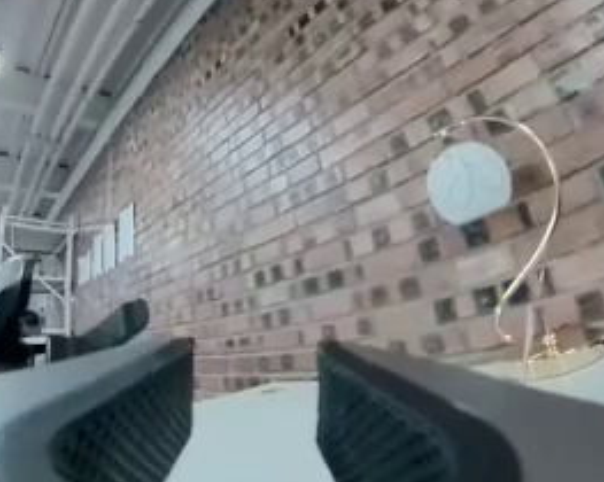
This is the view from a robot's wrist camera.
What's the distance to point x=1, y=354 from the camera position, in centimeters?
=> 19 cm
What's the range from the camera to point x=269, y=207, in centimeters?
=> 103 cm
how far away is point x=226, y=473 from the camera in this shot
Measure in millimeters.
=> 326 mm
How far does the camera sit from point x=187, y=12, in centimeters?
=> 158 cm
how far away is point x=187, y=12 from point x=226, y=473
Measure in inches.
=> 80 in
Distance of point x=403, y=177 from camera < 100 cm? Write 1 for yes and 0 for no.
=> 1
